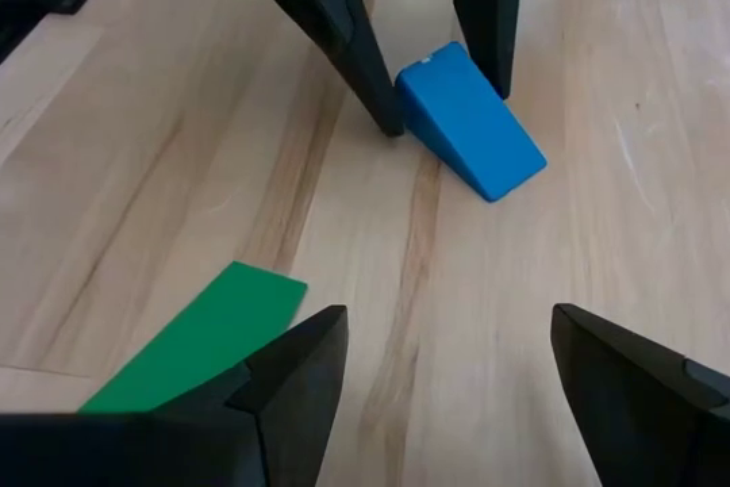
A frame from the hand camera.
Only counting the approach direction, the blue block at 461,121 is forward of the fingertip plane by 0.066 metres.
The gap from the gripper tips to the green block at 241,311 is around 0.068 metres.
In its own frame, the gripper should go toward the blue block at 461,121 by 0.008 metres to the right and 0.042 metres up.
